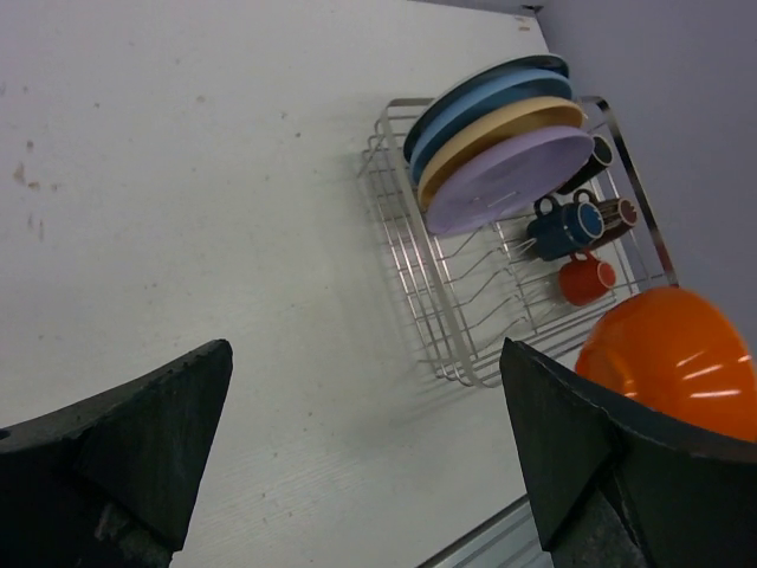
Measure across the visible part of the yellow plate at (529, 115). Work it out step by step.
Real size ≈ 16.4 cm
Edge pixels: (420, 180), (570, 101)
Size in pixels = √((570 - 420)² + (180 - 101)²) = 170 px
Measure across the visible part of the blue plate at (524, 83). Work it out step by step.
Real size ≈ 16.4 cm
Edge pixels: (411, 154), (559, 73)
Size in pixels = √((559 - 411)² + (154 - 73)²) = 169 px
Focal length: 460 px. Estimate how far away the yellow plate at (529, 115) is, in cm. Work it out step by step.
Depth = focal length × real size / size in pixels = 460 × 16.4 / 170 = 44.4 cm
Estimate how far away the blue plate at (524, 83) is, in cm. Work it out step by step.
Depth = focal length × real size / size in pixels = 460 × 16.4 / 169 = 44.6 cm
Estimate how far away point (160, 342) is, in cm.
41.6
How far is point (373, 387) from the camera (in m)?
0.505
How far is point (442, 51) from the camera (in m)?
0.683
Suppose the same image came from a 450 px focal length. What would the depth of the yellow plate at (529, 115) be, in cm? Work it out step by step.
Depth = focal length × real size / size in pixels = 450 × 16.4 / 170 = 43.4 cm
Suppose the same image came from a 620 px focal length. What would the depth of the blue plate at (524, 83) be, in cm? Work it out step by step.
Depth = focal length × real size / size in pixels = 620 × 16.4 / 169 = 60.2 cm
